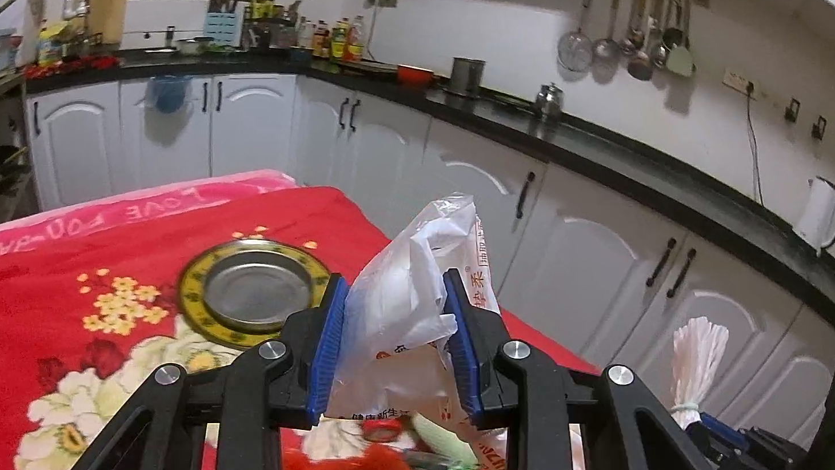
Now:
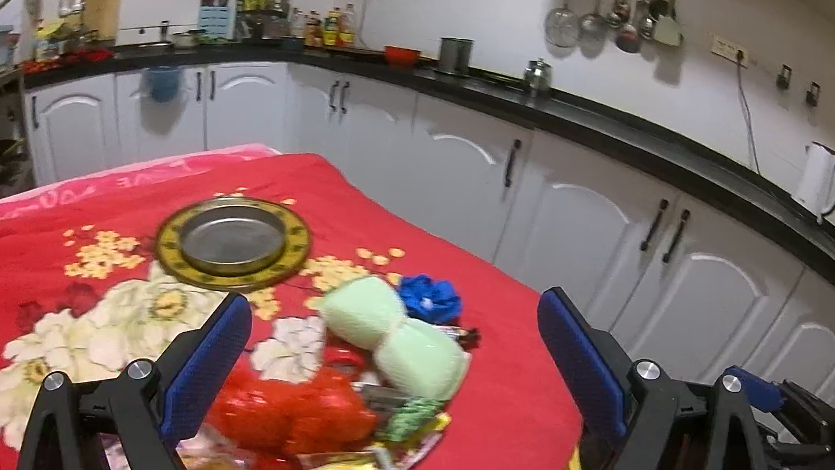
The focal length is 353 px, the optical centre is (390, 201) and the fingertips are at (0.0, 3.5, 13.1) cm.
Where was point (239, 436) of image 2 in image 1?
out of view
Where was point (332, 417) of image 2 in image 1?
out of view
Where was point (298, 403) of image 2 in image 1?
out of view
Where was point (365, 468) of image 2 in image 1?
out of view
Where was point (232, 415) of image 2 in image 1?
out of view
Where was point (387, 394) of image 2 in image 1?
[428, 459]
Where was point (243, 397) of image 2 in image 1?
out of view
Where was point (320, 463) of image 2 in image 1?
out of view
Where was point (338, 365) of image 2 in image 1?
[377, 430]
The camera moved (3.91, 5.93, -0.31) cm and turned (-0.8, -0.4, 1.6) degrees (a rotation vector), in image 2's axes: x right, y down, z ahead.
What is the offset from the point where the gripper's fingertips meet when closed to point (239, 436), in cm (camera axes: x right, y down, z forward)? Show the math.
Match in image 1: out of view, so can't triangulate
Depth by eye: about 16.4 cm
Right of the camera: about -9.2 cm
Down from the camera: about 14.3 cm
From the fingertips = (right, down, depth) - fingertips = (-9.2, 14.3, 16.4) - (0.0, 3.5, 13.1) = (-9.2, 10.8, 3.3) cm
Would the fingertips close on that exact spot? no
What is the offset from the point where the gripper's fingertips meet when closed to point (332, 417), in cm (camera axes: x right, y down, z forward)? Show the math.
Match in image 1: out of view, so can't triangulate
Depth by eye: about 17.8 cm
Right of the camera: about -3.4 cm
Down from the camera: about 12.8 cm
From the fingertips = (right, down, depth) - fingertips = (-3.4, 12.8, 17.8) - (0.0, 3.5, 13.1) = (-3.4, 9.3, 4.7) cm
Would the fingertips close on that exact spot? no
